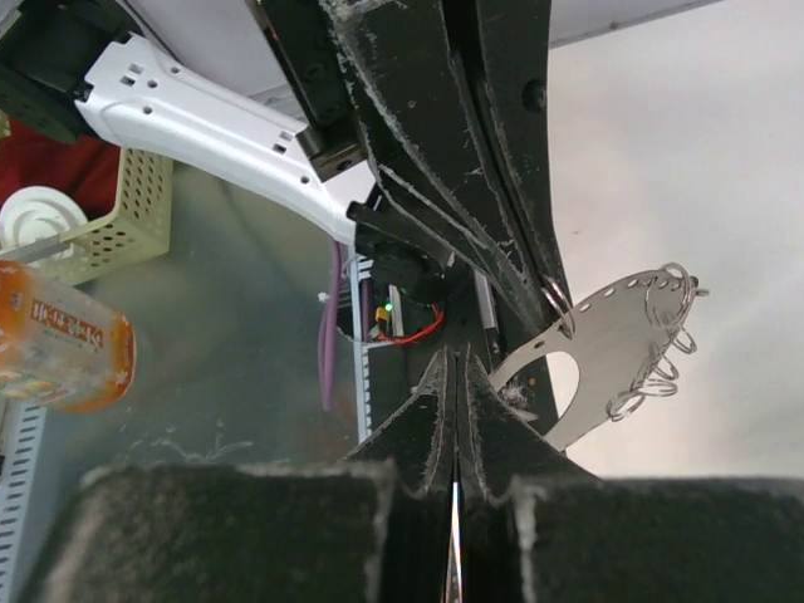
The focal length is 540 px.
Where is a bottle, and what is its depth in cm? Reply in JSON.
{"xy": [25, 342], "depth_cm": 42.0}
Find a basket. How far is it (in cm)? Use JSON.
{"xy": [118, 239], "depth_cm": 54.4}
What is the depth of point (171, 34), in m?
0.585
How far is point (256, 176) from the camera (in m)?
0.364
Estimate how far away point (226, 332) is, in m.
0.525
